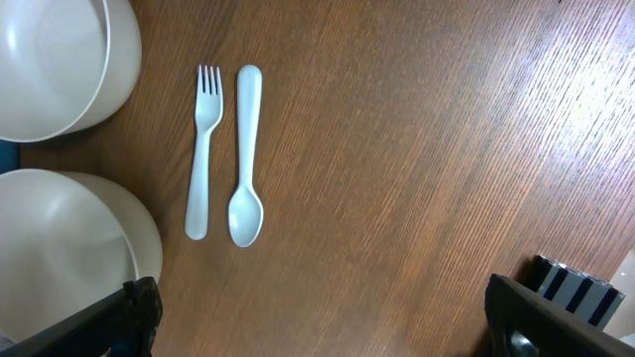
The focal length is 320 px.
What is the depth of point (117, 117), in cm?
30.7
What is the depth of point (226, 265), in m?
0.32
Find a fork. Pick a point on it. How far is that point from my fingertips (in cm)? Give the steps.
Where the fingertips would meet: pixel (313, 295), depth: about 9.5 cm
Fork: pixel (208, 112), depth: about 28.9 cm
Forward = object depth - fingertip depth = 28.9 - 9.5 = 19.4 cm
Right of the fingertips: about -9.5 cm
Down from the fingertips: about -9.3 cm
Straight-line distance = sqrt(forward^2 + right^2 + down^2) = sqrt(19.4^2 + (-9.5)^2 + (-9.3)^2) = 23.5 cm
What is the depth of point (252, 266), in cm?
31.3
